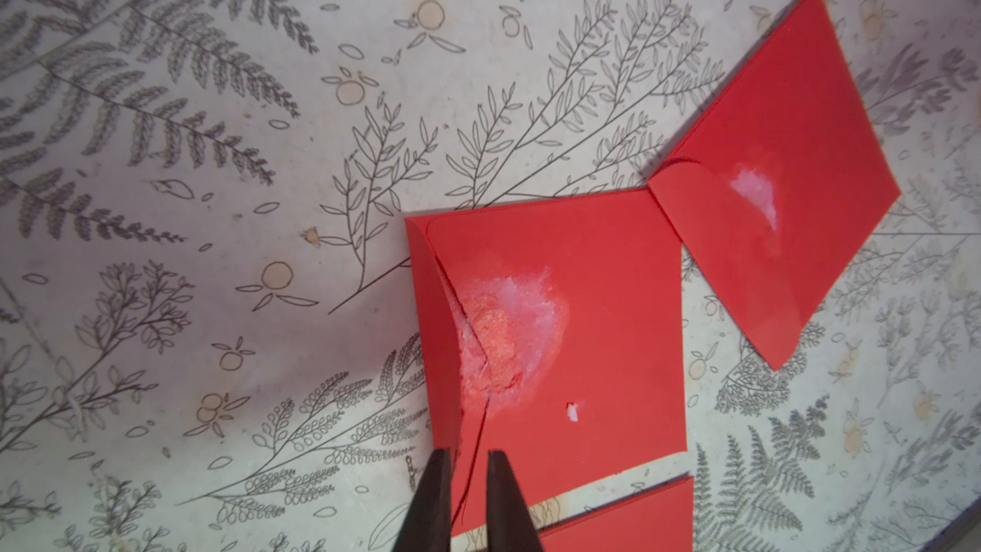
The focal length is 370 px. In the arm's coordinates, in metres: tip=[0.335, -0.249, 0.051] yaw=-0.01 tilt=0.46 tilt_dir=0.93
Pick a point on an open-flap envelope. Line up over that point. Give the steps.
Open-flap envelope: pixel (549, 284)
Spot straight below the gripper: (452, 401)
Offset right in the image ≈ 0.037 m
Offset up in the image ≈ 0.034 m
Image right, in the arm's axes = (cos(yaw), sin(yaw)) = (cos(-0.01), sin(-0.01)) = (1.000, -0.010)
Image up, in the arm's axes = (-sin(yaw), cos(yaw)) = (0.010, 1.000)
Move = offset right × image right + offset up × image up = 0.037 × (1.000, -0.010) + 0.034 × (0.010, 1.000) = (0.037, 0.034) m
New position = tip + move = (0.335, -0.249) + (0.037, 0.034) = (0.372, -0.215) m
Distance to move = √(0.037² + 0.034²) = 0.050 m
Lined up already (within 0.02 m)? 0.050 ≥ 0.02, so no
